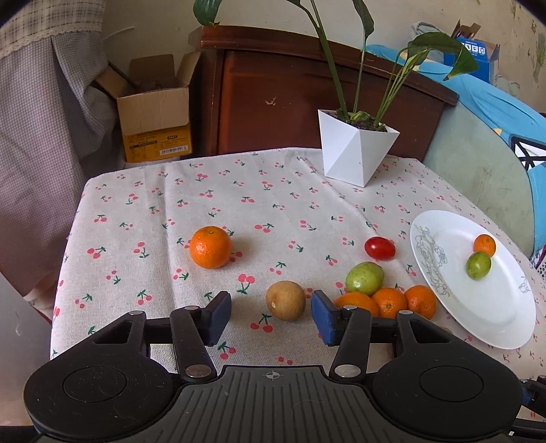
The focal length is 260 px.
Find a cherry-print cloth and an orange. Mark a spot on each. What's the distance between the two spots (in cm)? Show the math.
Cherry-print cloth: pixel (298, 225), depth ≈ 24.5 cm
Orange: pixel (211, 242), depth ≈ 17.5 cm
Offset across the image ≈ 6.9 cm
Depth offset = 24.5 − 17.5 = 7.0 cm
Total distance = √(offset across the image² + depth offset²) = √(6.9² + 7.0²) = 9.8 cm
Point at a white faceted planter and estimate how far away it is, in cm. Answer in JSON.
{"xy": [353, 153], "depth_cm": 29.1}
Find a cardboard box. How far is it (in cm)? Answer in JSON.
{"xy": [152, 99], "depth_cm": 33.8}
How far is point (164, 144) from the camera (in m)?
0.415
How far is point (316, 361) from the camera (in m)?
0.145
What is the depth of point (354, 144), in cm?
27.9
